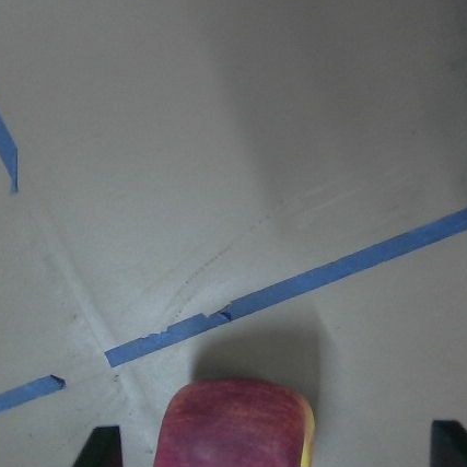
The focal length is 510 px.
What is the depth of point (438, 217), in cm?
23.9
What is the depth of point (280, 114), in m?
0.234
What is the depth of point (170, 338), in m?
0.266
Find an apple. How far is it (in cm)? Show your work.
Pixel: (236, 436)
Edges: (158, 446), (312, 446)
Size in pixels = 312 − 158 = 154 px
Real size ≈ 7.1 cm
Depth = focal length × real size / size in pixels = 510 × 7.1 / 154 = 23.5 cm
